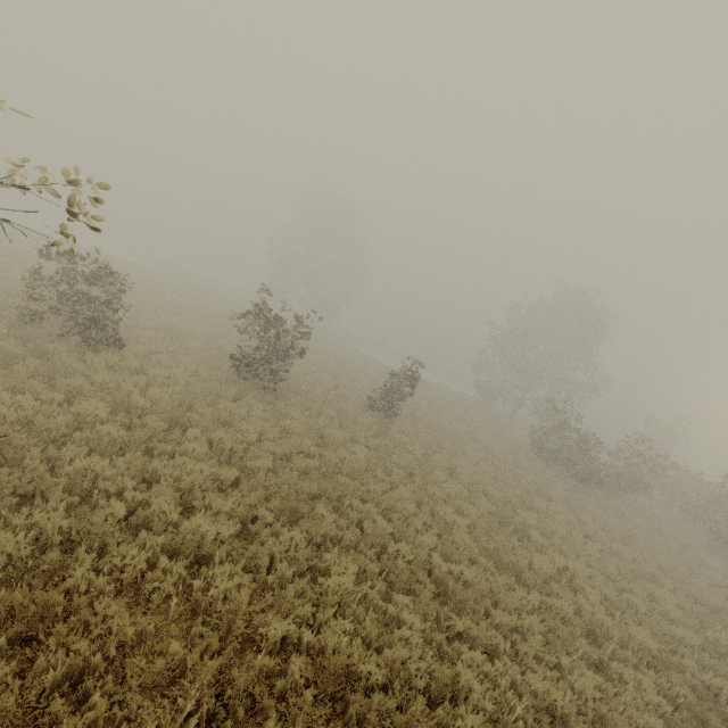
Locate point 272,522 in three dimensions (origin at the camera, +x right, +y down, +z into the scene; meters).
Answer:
(-1.90, 3.29, 7.55)

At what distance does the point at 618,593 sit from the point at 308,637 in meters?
9.27

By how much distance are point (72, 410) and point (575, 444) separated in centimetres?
2405

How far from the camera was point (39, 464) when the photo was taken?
19.7 ft

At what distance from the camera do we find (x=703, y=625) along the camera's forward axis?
10547 millimetres

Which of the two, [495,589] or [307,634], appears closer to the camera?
[307,634]

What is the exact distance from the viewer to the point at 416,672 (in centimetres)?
491

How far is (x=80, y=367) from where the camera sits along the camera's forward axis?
986cm

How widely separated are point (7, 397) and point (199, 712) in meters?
6.82

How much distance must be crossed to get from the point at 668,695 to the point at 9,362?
638 inches

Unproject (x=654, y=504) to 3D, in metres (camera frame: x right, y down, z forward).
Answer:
(19.69, 9.52, 24.66)

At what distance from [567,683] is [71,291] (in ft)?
47.8

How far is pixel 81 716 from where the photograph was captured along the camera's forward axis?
3488mm

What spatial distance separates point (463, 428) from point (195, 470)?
1859 cm

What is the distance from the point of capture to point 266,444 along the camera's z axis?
401 inches

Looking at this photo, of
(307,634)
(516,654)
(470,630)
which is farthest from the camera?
(516,654)

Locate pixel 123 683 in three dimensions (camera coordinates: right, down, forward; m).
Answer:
(-2.62, 3.48, 3.96)

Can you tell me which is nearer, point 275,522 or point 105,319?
point 275,522

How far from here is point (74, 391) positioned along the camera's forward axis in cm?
862

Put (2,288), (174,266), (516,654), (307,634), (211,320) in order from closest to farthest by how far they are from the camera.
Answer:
(307,634) → (516,654) → (2,288) → (211,320) → (174,266)

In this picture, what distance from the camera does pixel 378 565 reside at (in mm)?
7301

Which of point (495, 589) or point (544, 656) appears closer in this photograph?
point (544, 656)

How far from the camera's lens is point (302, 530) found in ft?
23.0
